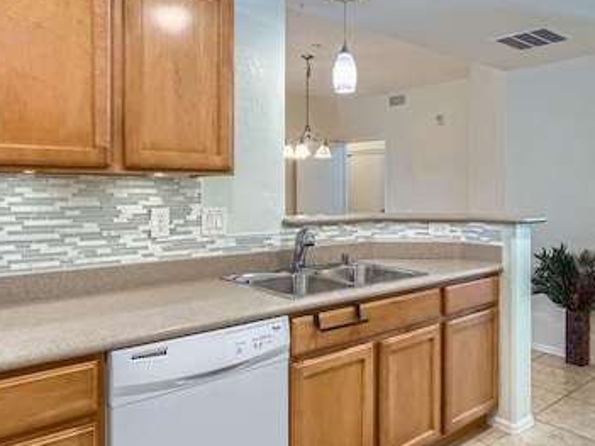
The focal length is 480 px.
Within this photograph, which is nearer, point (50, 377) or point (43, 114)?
point (50, 377)

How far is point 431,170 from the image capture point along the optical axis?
5553 mm

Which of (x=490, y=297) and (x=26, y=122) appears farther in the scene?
(x=490, y=297)

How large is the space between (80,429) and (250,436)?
0.55 metres

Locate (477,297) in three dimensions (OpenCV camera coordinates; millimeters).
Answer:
(942, 383, 2477)

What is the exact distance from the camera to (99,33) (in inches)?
67.0

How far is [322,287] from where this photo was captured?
98.5 inches

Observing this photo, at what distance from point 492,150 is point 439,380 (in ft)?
8.97

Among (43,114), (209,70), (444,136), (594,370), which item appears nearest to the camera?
(43,114)

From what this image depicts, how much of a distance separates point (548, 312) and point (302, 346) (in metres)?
2.87

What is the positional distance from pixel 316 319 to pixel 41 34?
137 cm

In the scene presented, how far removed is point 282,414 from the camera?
5.94 ft

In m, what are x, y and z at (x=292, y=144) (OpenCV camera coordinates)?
(-0.04, -0.93, 5.62)

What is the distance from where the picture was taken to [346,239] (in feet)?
9.16

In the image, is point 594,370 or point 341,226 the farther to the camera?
point 594,370

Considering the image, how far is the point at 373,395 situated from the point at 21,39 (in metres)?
1.87

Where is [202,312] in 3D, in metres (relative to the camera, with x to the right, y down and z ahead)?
(-0.32, 0.30, 1.71)

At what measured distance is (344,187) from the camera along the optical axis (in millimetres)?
6788

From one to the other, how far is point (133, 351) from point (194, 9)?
1304 millimetres

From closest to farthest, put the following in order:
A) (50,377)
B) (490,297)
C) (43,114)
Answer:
(50,377), (43,114), (490,297)

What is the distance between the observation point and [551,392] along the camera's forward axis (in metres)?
3.14

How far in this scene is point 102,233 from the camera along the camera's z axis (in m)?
2.06

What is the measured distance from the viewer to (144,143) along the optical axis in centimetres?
183
